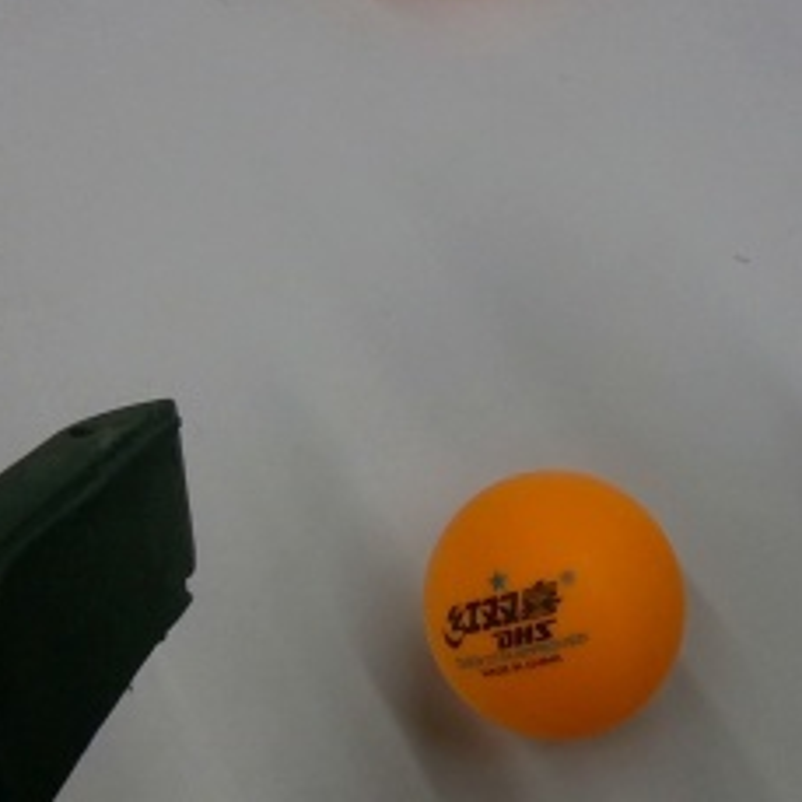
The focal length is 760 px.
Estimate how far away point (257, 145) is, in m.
0.18
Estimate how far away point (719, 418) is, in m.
0.16
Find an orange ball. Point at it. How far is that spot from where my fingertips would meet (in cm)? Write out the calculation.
Where the fingertips would meet: pixel (552, 425), depth ≈ 11.2 cm
Orange ball: pixel (551, 593), depth ≈ 10.0 cm
Forward = object depth - fingertip depth = 10.0 - 11.2 = -1.2 cm
Right of the fingertips ≈ -0.1 cm
Down from the fingertips ≈ 2.1 cm
Total distance = √(forward² + right² + down²) = √((-1.2)² + (-0.1)² + 2.1²) = 2.4 cm
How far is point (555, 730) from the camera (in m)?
0.10
